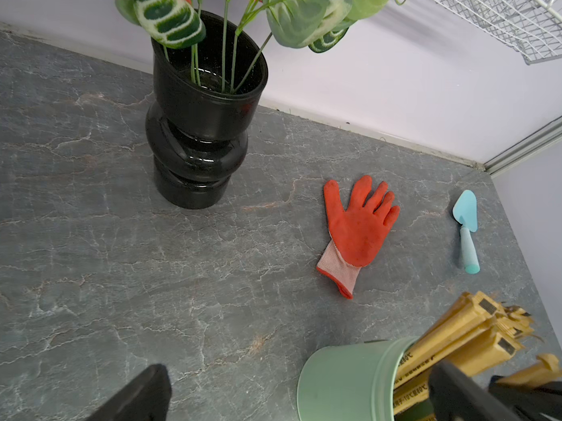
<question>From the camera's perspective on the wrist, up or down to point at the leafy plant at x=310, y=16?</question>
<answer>Up</answer>
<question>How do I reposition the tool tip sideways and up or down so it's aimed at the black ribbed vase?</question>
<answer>Left: 3.1 inches, up: 2.4 inches</answer>
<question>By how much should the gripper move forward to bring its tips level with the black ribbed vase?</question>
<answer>About 6.9 inches</answer>
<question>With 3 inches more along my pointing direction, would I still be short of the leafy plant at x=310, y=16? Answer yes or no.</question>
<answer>Yes</answer>
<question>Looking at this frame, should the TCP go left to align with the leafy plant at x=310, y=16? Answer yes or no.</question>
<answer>No</answer>
